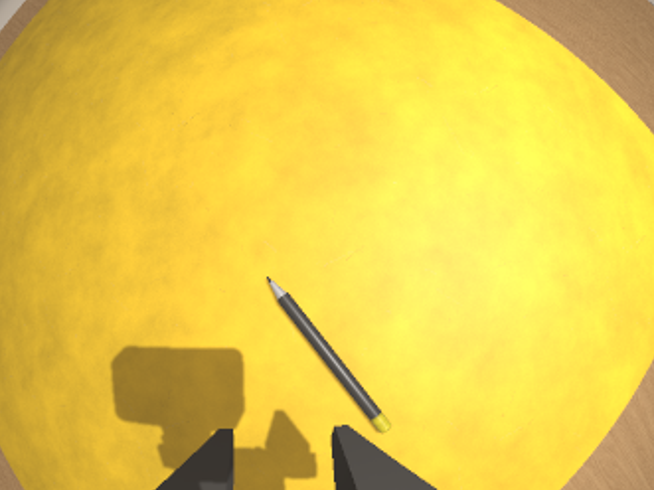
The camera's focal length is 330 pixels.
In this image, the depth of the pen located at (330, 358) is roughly 230 mm.
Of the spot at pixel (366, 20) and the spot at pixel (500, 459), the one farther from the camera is the spot at pixel (366, 20).
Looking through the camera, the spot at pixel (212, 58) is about 307 mm away.
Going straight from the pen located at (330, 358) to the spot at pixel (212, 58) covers 318 mm.
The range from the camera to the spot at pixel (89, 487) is 232 mm.
